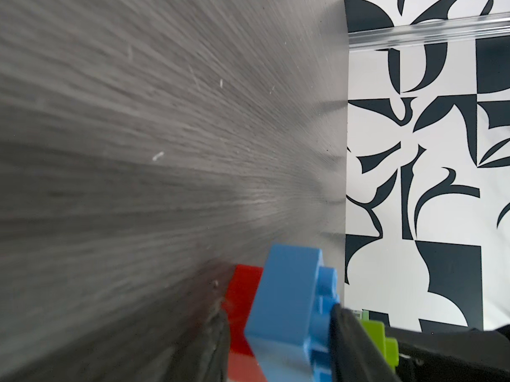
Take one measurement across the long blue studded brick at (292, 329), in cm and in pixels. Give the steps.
Physical span ≈ 2.4 cm
Edge pixels: (245, 327), (328, 332)
Span in pixels = √((328 − 245)² + (332 − 327)²) = 83 px
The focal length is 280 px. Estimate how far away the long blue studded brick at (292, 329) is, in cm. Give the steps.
Depth = focal length × physical span / span in pixels = 280 × 2.4 / 83 = 8.1 cm
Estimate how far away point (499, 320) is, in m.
0.587
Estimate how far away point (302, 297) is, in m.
0.084
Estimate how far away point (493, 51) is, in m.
0.665
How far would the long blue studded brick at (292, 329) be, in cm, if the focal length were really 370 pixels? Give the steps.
Depth = focal length × physical span / span in pixels = 370 × 2.4 / 83 = 10.7 cm
